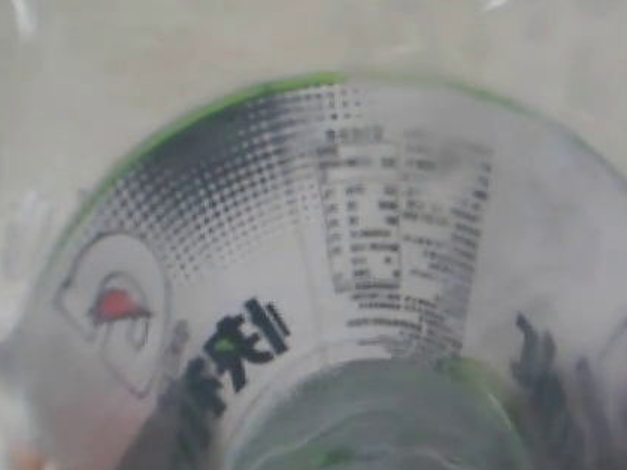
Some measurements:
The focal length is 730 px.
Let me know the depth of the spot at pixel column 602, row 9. The camera is 368 millimeters from the spot at pixel column 602, row 9.
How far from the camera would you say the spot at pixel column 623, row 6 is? It's about 369 millimeters away.
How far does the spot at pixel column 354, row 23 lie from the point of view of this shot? 379 millimeters or so.
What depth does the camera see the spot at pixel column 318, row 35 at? 377 millimeters or so.
